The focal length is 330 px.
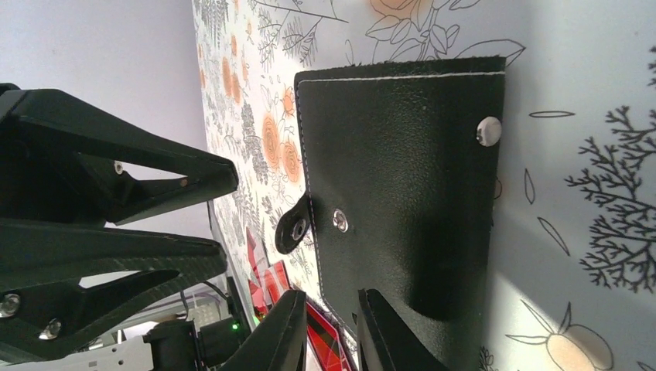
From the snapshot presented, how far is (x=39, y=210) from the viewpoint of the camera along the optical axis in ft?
0.435

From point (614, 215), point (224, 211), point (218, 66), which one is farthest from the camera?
point (224, 211)

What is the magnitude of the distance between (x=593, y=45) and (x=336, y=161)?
2.81 inches

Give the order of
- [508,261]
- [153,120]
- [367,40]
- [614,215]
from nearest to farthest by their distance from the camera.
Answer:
1. [614,215]
2. [508,261]
3. [367,40]
4. [153,120]

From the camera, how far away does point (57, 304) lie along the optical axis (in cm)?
11.9

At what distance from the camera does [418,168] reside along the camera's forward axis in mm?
83

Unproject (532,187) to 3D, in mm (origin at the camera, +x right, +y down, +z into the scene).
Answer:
(47, 0, 77)

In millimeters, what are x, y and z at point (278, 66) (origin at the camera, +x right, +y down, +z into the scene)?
(-33, -78, 211)

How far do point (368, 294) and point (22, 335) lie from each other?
0.388 feet

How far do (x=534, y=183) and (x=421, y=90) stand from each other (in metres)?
0.034

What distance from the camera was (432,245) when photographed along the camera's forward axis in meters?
0.086

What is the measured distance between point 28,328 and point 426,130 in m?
0.143

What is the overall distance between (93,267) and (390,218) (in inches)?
3.55

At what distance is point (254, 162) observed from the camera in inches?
12.21

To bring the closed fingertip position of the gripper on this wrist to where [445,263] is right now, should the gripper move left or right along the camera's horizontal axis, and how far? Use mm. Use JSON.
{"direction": "right", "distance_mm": 28}

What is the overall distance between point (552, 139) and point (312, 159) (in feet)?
0.255

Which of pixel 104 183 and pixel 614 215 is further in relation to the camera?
pixel 104 183

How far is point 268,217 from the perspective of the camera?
0.299m

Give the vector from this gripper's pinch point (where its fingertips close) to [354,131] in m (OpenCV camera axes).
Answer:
(0.006, -0.051, 0.003)

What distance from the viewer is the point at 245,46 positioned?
27.0cm

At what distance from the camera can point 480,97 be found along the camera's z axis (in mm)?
71

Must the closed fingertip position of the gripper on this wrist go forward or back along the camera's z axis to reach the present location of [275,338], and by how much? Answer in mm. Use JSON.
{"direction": "back", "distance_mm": 31}

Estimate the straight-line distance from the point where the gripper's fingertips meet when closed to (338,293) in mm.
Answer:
44

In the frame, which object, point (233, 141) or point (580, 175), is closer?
point (580, 175)

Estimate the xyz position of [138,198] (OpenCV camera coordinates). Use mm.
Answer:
(-91, 5, 157)

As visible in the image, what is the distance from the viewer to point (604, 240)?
6.6cm

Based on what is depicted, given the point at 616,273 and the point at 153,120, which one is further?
the point at 153,120
